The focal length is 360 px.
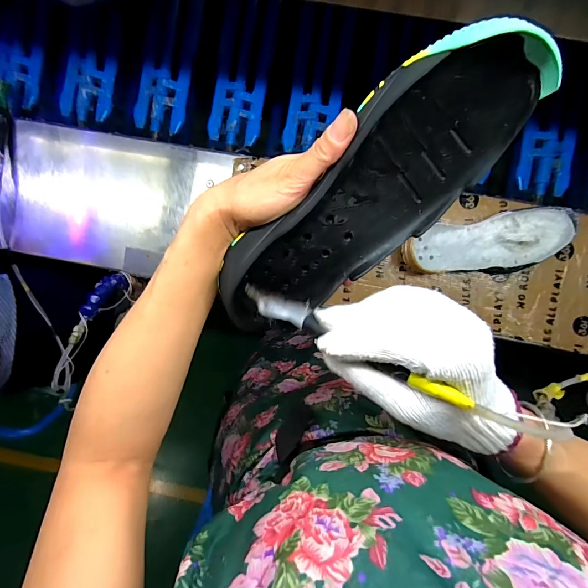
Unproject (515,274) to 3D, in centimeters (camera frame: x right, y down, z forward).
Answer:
(38.0, -3.4, 61.3)

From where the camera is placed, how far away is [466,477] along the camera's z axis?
0.721 ft

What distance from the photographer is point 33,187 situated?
0.64 meters

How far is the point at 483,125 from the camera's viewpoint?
9.06 inches

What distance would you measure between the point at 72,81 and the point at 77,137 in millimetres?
124

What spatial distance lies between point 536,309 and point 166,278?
0.63 meters

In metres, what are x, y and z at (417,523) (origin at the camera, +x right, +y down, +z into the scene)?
(0.063, 0.117, 0.183)

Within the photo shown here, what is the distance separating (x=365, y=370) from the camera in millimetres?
237

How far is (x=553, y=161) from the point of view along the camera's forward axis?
25.36 inches

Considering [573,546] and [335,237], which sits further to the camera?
[335,237]

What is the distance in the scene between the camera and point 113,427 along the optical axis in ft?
0.86

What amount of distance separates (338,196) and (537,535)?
0.735ft

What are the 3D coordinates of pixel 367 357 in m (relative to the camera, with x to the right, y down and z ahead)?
(0.046, 0.040, 0.223)

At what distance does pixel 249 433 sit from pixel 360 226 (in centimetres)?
28.7

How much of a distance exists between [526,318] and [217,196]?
23.58 inches

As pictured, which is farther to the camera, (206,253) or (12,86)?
(12,86)

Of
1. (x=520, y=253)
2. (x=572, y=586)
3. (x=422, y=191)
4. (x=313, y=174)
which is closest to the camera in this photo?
(x=572, y=586)

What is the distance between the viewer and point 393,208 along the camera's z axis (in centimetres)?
27.2

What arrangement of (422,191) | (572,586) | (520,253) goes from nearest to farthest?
(572,586), (422,191), (520,253)

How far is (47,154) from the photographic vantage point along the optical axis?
0.63 m

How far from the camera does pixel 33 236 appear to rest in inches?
25.56

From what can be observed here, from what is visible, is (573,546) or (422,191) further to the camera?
(422,191)

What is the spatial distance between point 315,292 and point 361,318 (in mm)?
74
